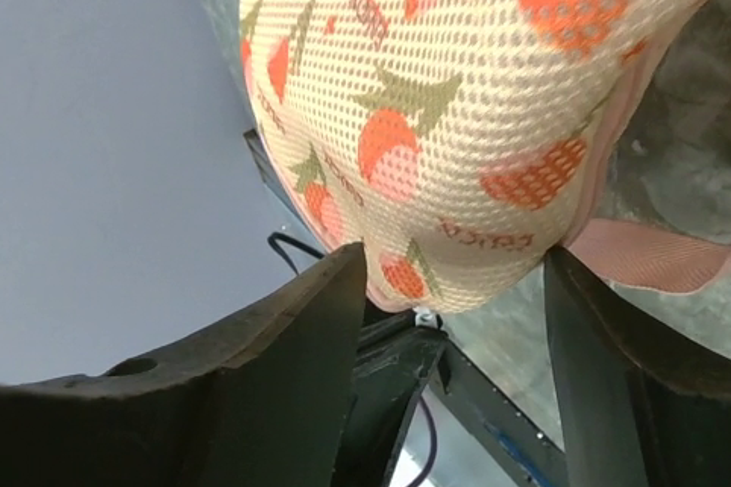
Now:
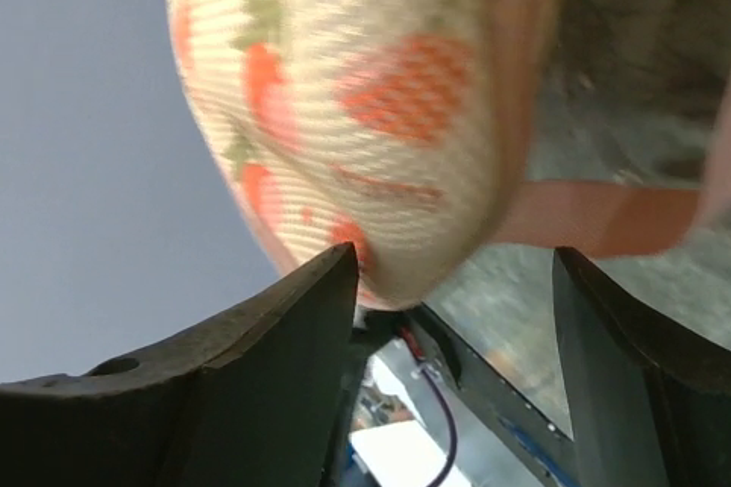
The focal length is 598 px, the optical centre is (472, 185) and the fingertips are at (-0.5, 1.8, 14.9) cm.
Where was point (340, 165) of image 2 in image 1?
[450, 221]
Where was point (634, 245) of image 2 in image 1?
[662, 284]
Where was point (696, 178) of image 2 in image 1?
[725, 236]
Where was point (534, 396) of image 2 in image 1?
[526, 405]
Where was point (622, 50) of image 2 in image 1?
[676, 128]
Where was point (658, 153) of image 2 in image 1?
[693, 212]
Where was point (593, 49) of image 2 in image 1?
[650, 121]
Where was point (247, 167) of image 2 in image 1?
[313, 185]
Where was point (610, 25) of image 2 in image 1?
[669, 106]
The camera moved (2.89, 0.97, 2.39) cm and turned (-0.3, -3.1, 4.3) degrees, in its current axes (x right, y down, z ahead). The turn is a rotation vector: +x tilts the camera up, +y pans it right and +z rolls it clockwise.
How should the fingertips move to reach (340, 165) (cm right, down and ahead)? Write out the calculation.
Match in image 1: (450, 221)
Lens distortion: small
Without the rotation = (450, 221) rotated by (0.3, 3.1, -4.3) degrees = (485, 218)
Shift in x = 485 - 340 = 145 px
Pixels from centre = 485 - 472 = 13 px
Depth = (focal length × move right - pixels from centre × move ahead) / shift = (598 × 2.89 - 13 × 2.39) / 145 = (1728.22 - 31.07) / 145 = 1697.15 / 145 = 11.7 cm
Right of the camera = (x - centre x) × depth / focal length = (340 - 472) × 11.7 / 598 = -2.6 cm
Down from the camera = (y - centre y) × depth / focal length = (165 - 185) × 11.7 / 598 = -0.4 cm
From the fingertips = (right, down, depth) - fingertips = (-2.6, -0.4, 11.7) - (-0.5, 1.8, 14.9) = (-2.1, -2.2, -3.2) cm
Would closing now pinch that exact spot? no
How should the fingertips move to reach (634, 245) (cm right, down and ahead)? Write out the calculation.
Match in image 1: (662, 284)
Lens distortion: small
Without the rotation = (662, 284) rotated by (0.3, 3.1, -4.3) degrees = (705, 267)
Shift in x = 705 - 634 = 71 px
Pixels from centre = 705 - 472 = 233 px
Depth = (focal length × move right - pixels from centre × move ahead) / shift = (598 × 2.89 - 233 × 2.39) / 71 = (1728.22 - 556.87) / 71 = 1171.35 / 71 = 16.5 cm
Right of the camera = (x - centre x) × depth / focal length = (634 - 472) × 16.5 / 598 = 4.5 cm
Down from the camera = (y - centre y) × depth / focal length = (245 - 185) × 16.5 / 598 = 1.7 cm
From the fingertips = (right, down, depth) - fingertips = (4.5, 1.7, 16.5) - (-0.5, 1.8, 14.9) = (5.0, -0.1, 1.6) cm
Would closing now pinch that exact spot? maybe
